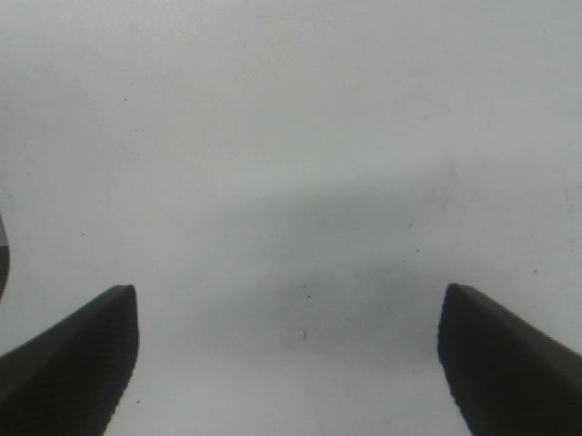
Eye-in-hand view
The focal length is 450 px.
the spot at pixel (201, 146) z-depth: 225 millimeters
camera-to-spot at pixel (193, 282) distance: 240 millimeters
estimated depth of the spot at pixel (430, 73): 227 millimeters
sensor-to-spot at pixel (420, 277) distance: 249 millimeters
